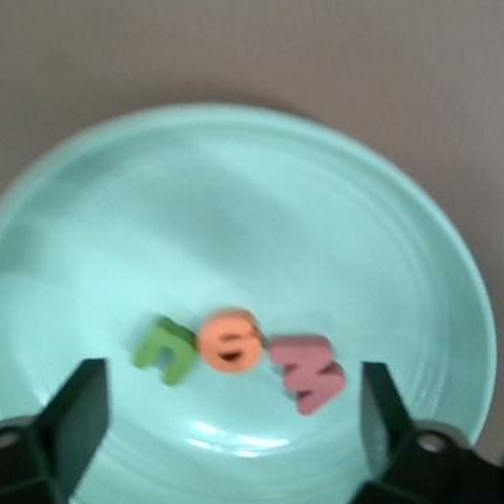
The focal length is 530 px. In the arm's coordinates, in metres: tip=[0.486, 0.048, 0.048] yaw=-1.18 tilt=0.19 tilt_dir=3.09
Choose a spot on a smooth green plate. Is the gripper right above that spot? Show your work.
Smooth green plate: pixel (180, 213)
Where the gripper would land: (253, 310)
Gap right in the image ≈ -0.026 m
Gap up in the image ≈ 0.041 m
Image right, in the arm's axes = (cos(yaw), sin(yaw)) = (cos(-1.18), sin(-1.18)) = (0.381, -0.925)
Image up, in the arm's axes = (-sin(yaw), cos(yaw)) = (0.925, 0.381)
Move = gap right · image right + gap up · image up = -0.026 · (0.381, -0.925) + 0.041 · (0.925, 0.381) = (0.028, 0.040) m
Goal = tip + move = (0.486, 0.048) + (0.028, 0.040) = (0.514, 0.088) m
Length of the move = √(0.028² + 0.040²) = 0.049 m
Lined up (within 0.02 m)? 0.049 ≥ 0.02, so no
